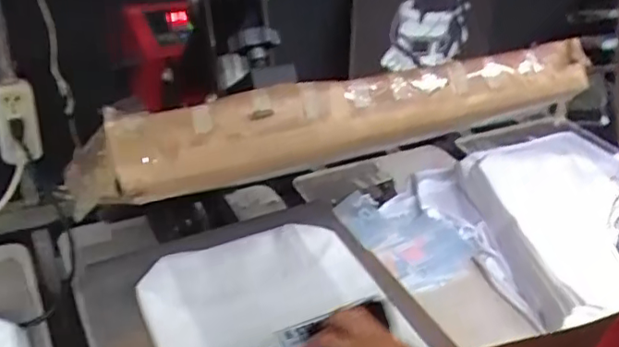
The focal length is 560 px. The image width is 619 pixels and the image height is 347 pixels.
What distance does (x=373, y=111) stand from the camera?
0.396 m

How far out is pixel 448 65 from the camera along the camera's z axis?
0.423 metres

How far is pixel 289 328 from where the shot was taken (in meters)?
0.697

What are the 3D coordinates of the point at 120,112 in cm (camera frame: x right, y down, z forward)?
(-10.6, -3.4, 31.6)

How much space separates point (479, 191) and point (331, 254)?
47.3 cm

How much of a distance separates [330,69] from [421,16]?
314 mm

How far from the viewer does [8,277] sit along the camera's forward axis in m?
0.880

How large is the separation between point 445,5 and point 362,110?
1037mm

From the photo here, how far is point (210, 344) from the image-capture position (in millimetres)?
666

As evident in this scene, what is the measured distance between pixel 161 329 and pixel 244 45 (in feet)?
1.127

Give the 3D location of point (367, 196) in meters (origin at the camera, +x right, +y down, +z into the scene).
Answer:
(0.116, 0.045, 1.133)

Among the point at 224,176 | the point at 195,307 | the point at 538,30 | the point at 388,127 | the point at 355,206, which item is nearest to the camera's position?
the point at 224,176

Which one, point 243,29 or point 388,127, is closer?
point 388,127

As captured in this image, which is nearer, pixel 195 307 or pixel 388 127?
pixel 388 127

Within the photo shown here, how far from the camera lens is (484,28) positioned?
1.406 metres

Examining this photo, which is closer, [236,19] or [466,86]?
[466,86]

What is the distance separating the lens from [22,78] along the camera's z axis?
2.948ft

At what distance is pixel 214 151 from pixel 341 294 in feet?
1.461

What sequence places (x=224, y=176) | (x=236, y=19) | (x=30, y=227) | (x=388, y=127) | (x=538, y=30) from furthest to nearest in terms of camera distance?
(x=538, y=30) > (x=30, y=227) > (x=236, y=19) > (x=388, y=127) > (x=224, y=176)

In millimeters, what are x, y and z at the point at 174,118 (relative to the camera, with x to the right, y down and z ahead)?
(-78, -32, 326)

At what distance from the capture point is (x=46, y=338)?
79.4cm

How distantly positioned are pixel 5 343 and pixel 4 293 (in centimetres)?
15.5

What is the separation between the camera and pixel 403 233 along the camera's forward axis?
1.073 metres
